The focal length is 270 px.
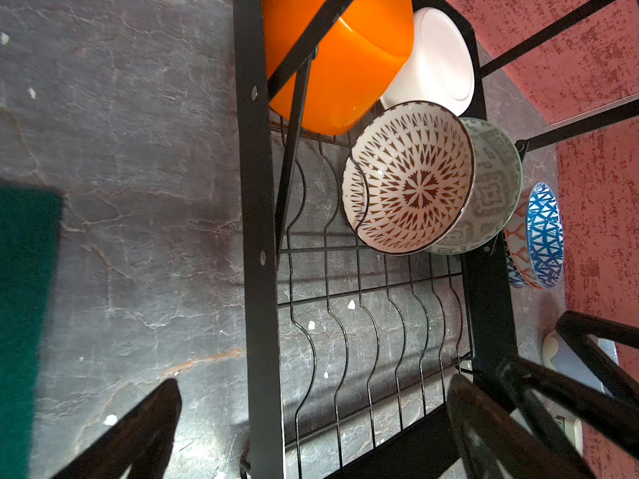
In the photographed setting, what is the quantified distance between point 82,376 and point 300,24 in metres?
0.229

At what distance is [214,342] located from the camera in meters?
0.190

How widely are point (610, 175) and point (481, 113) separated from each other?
1.849ft

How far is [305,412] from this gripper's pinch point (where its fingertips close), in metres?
0.154

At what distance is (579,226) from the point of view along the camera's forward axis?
0.652 metres

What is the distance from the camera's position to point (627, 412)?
10.9cm

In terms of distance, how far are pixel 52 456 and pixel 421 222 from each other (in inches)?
11.15

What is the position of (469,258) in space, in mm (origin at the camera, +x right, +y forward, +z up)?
(182, 332, -21)

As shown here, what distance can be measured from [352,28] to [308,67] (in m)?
0.050

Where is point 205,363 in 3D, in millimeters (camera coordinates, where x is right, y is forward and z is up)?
(-79, 186, -81)

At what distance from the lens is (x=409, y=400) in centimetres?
29.0

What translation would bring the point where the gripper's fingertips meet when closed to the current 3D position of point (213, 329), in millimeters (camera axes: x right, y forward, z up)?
(-73, 97, -10)

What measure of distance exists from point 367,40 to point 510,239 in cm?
25.7

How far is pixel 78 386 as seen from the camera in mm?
148

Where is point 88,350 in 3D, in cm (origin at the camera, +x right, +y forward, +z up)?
(-13.3, 15.2, -6.0)

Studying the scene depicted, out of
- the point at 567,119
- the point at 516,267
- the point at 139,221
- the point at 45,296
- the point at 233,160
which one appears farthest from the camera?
the point at 567,119

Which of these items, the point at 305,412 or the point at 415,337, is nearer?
the point at 305,412

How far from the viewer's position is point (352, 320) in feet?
0.858

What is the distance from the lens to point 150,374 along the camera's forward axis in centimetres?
16.7

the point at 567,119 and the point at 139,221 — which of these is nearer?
the point at 139,221

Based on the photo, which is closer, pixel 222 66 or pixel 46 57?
pixel 46 57

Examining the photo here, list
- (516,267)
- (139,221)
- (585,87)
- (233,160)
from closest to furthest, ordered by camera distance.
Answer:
(139,221) < (233,160) < (516,267) < (585,87)

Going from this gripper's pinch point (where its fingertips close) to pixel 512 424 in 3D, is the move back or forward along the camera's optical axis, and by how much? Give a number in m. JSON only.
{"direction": "back", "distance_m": 0.024}

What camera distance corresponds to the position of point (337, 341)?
0.249 metres

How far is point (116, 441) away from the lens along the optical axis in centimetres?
6.6

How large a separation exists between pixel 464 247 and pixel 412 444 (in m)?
0.171

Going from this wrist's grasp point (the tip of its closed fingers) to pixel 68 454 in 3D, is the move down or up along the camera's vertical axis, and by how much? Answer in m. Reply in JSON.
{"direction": "down", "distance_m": 0.058}
